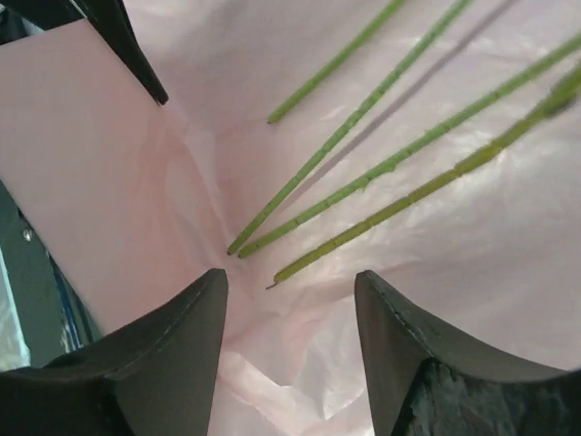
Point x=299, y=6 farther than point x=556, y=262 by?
That's about 8.4 cm.
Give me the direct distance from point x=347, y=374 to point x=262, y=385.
Somewhere around 5.6 cm.
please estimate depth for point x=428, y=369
About 7.0 cm from the camera.
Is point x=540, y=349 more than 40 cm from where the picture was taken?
No.
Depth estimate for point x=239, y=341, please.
Approximately 27.7 cm.
